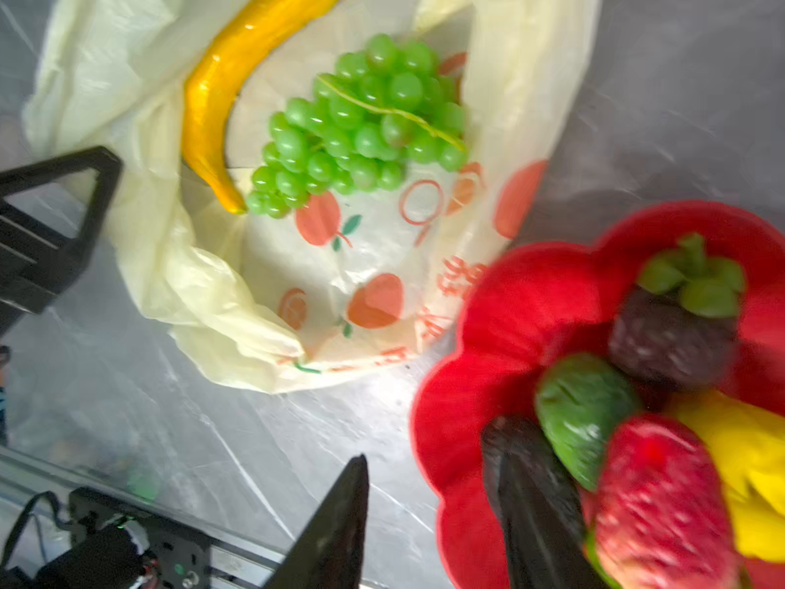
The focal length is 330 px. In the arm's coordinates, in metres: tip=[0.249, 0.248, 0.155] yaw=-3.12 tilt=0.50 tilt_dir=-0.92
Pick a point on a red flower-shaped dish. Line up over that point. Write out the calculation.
Red flower-shaped dish: at (548, 295)
Spot straight below the gripper: (482, 363)
Gap right in the image ≈ 0.037 m
Gap up in the image ≈ 0.040 m
Image right, in the arm's axes = (cos(yaw), sin(yaw)) = (cos(-3.12), sin(-3.12)) = (-1.000, -0.022)
Image up, in the arm's axes = (-sin(yaw), cos(yaw)) = (0.022, -1.000)
Move = gap right × image right + gap up × image up = 0.037 × (-1.000, -0.022) + 0.040 × (0.022, -1.000) = (-0.036, -0.041) m
Target = tip + move = (0.249, 0.248) + (-0.036, -0.041) = (0.213, 0.207) m
Length of the move = √((-0.036)² + (-0.041)²) = 0.055 m
Already lined up (within 0.02 m)? 0.055 ≥ 0.02, so no
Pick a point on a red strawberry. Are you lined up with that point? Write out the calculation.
Red strawberry: at (663, 522)
Spot straight below the gripper: (482, 363)
Gap right in the image ≈ 0.077 m
Gap up in the image ≈ -0.034 m
Image right, in the arm's axes = (cos(yaw), sin(yaw)) = (cos(-3.12), sin(-3.12)) = (-1.000, -0.022)
Image up, in the arm's axes = (-sin(yaw), cos(yaw)) = (0.022, -1.000)
Move = gap right × image right + gap up × image up = 0.077 × (-1.000, -0.022) + (-0.034) × (0.022, -1.000) = (-0.078, 0.032) m
Target = tip + move = (0.249, 0.248) + (-0.078, 0.032) = (0.171, 0.280) m
Length of the move = √((-0.078)² + 0.032²) = 0.084 m
Lined up (within 0.02 m)? 0.084 ≥ 0.02, so no
